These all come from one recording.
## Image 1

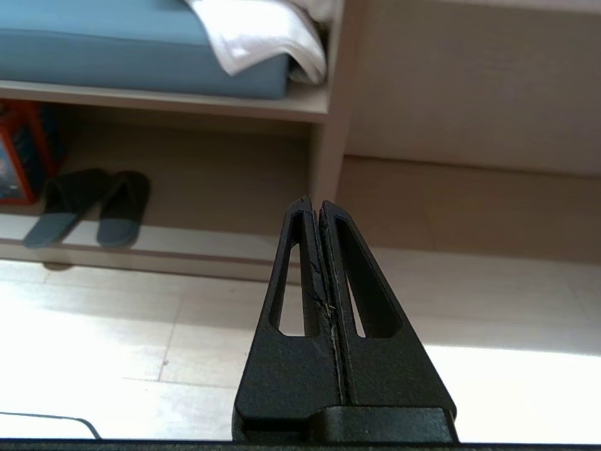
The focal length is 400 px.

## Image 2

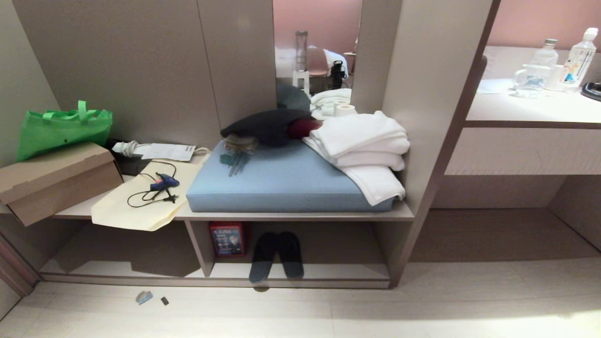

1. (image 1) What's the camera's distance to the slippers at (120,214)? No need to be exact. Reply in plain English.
About 894 millimetres.
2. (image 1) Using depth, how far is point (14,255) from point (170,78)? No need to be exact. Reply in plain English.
~589 millimetres
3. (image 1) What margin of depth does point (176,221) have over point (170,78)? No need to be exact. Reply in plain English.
Estimated 295 millimetres.
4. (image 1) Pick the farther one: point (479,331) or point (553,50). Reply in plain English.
I'd go with point (553,50).
